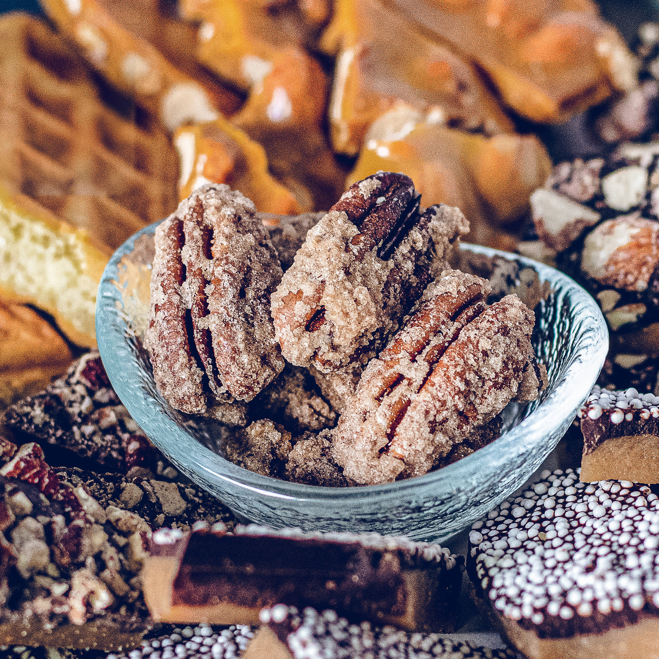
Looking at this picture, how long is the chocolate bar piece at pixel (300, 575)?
About 4.2 cm
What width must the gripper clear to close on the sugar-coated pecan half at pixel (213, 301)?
About 1.7 cm
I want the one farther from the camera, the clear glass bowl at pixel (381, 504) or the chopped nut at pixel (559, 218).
The chopped nut
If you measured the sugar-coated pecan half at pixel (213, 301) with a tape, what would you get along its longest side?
About 3.3 cm
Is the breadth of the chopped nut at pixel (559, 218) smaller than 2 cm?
Yep
